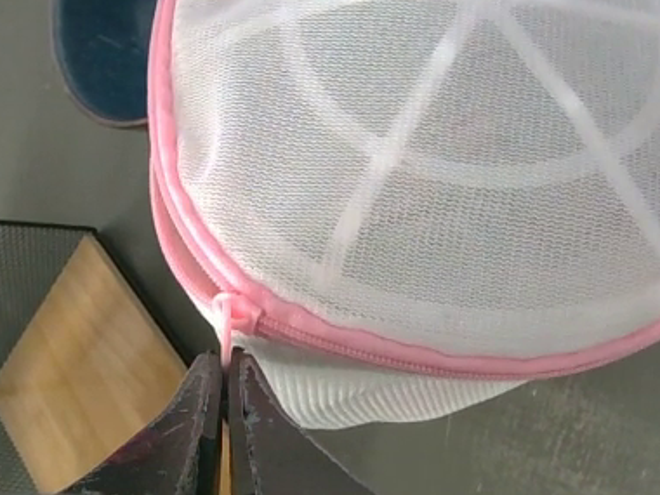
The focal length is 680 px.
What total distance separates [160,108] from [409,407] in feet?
0.296

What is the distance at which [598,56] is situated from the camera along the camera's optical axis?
0.153m

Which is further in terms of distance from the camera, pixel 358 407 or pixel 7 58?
pixel 7 58

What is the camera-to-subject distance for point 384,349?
14.1 cm

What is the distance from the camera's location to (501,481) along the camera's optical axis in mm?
289

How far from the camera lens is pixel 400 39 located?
0.147 meters

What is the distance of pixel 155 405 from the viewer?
0.375 m

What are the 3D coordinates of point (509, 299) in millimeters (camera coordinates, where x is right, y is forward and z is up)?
(36, 144, -11)

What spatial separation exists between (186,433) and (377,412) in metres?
0.078

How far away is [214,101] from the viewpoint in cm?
14.9

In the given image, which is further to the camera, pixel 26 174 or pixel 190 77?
pixel 26 174

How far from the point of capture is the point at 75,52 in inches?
14.09

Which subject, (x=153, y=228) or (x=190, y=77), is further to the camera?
(x=153, y=228)

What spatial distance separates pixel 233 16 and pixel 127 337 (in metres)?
0.274

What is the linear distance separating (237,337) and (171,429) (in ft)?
0.149

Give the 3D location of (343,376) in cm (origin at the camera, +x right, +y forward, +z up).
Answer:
(0.3, 15.3, -2.9)

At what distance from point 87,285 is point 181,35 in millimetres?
287

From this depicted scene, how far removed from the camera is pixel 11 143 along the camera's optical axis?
0.476m

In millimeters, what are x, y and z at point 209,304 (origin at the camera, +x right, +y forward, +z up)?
(-26, 142, -12)

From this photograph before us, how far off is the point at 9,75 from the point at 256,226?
42.6 cm

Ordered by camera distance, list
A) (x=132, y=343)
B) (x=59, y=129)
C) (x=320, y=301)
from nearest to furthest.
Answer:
1. (x=320, y=301)
2. (x=132, y=343)
3. (x=59, y=129)

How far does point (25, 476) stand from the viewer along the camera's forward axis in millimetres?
449

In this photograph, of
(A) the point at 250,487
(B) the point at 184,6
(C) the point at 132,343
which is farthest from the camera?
(C) the point at 132,343
